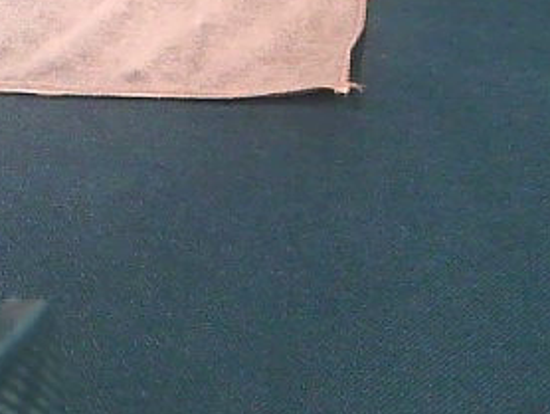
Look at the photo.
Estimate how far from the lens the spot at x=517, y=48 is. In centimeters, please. The spot at x=517, y=48 sits about 46.7 cm away.
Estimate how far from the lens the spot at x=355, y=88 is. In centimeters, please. The spot at x=355, y=88 sits about 46.1 cm away.
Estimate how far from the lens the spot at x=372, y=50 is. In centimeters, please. The spot at x=372, y=50 sits about 47.4 cm away.
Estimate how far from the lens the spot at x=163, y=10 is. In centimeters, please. The spot at x=163, y=10 sits about 49.9 cm away.
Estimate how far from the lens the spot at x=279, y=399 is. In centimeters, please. The spot at x=279, y=399 sits about 38.1 cm away.
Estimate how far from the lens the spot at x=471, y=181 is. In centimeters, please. The spot at x=471, y=181 sits about 42.8 cm away.
